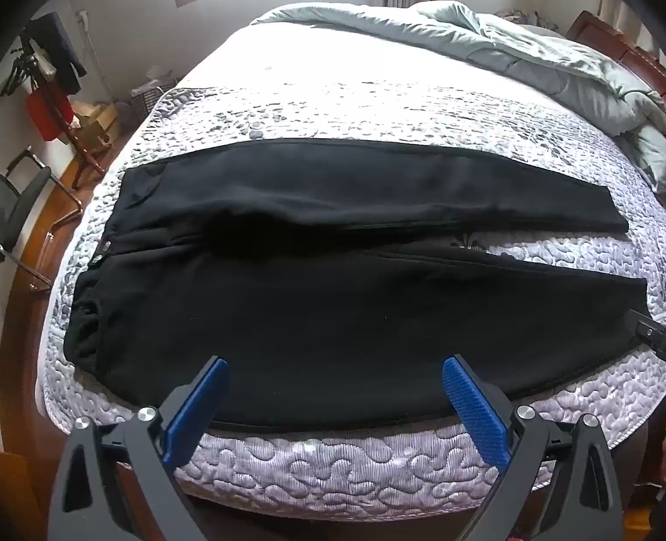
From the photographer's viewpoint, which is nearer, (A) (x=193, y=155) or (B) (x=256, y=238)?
(B) (x=256, y=238)

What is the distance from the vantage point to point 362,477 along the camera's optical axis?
175 millimetres

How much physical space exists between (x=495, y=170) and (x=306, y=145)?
10.92 inches

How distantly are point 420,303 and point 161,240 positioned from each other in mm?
291

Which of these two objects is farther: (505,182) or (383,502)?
(505,182)

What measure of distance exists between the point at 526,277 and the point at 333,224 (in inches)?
8.79

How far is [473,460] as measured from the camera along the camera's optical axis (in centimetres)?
17.4

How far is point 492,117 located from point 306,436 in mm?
650

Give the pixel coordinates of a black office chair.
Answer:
(14, 211)

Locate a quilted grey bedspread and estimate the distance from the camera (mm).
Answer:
[336,463], 181 mm

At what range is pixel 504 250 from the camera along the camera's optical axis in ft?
0.89

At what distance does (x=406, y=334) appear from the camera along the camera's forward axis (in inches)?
8.97

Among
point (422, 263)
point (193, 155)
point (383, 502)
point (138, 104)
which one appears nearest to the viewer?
point (383, 502)

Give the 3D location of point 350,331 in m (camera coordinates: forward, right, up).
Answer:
(0.229, 0.015, -0.053)

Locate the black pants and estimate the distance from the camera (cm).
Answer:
(336, 289), 24.5 cm

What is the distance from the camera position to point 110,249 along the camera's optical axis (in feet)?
0.89

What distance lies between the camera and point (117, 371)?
0.21 m

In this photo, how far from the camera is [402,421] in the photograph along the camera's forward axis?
0.19 m

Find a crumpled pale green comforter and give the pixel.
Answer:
(552, 58)

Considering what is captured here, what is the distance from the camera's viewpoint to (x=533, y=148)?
1.229ft

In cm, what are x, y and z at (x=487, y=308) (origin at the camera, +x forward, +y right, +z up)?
(23.5, 15.5, -3.7)
